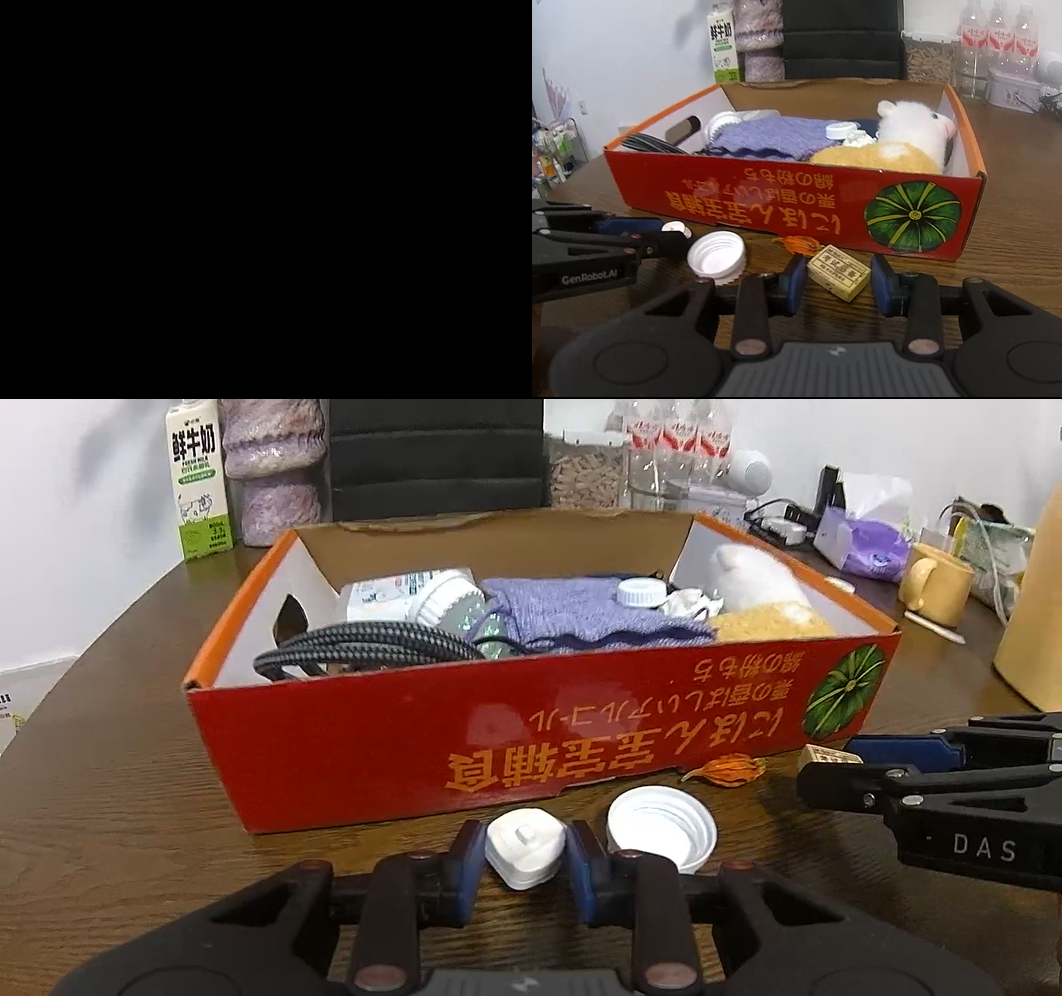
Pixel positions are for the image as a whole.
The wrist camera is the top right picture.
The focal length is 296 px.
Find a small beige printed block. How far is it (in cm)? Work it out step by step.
Position in the image: (838, 271)
Opposite edges: (812, 256), (863, 289)
Apparent size = sqrt((863 - 812)^2 + (289 - 256)^2) = 61 px
True size ≈ 3.4 cm
Depth = focal length * true size / apparent size = 296 * 3.4 / 61 = 16.5 cm
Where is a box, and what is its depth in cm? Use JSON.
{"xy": [743, 198], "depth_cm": 19.8}
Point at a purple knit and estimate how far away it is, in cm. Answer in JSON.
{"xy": [771, 139], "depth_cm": 23.7}
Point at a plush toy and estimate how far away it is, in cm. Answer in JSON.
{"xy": [910, 127], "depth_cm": 21.1}
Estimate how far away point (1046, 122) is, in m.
0.43
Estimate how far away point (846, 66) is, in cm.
57.1
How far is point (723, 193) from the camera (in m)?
0.20
